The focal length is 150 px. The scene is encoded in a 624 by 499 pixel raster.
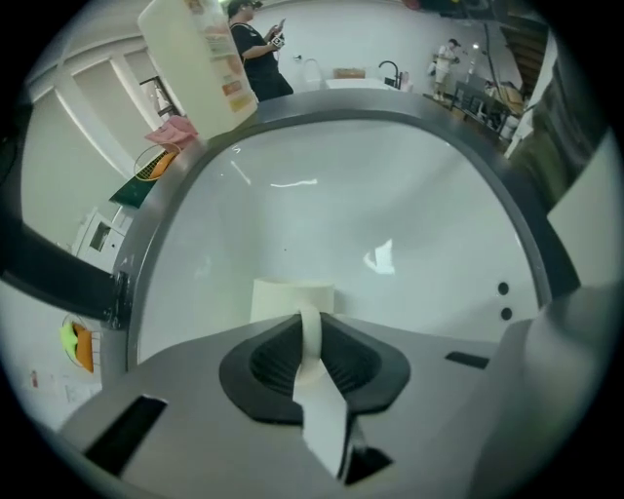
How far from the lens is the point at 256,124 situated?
154 millimetres
